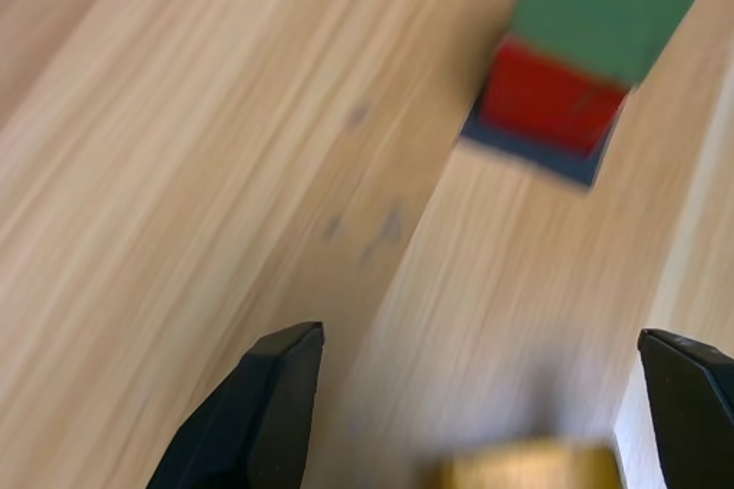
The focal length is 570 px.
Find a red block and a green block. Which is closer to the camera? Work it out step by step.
Red block: at (542, 101), depth ≈ 17.3 cm
Green block: at (607, 23), depth ≈ 14.1 cm
Compare the depths: 14.1 < 17.3
Closer: green block
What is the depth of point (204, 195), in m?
0.178
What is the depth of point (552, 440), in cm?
16.4
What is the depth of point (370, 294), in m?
0.173
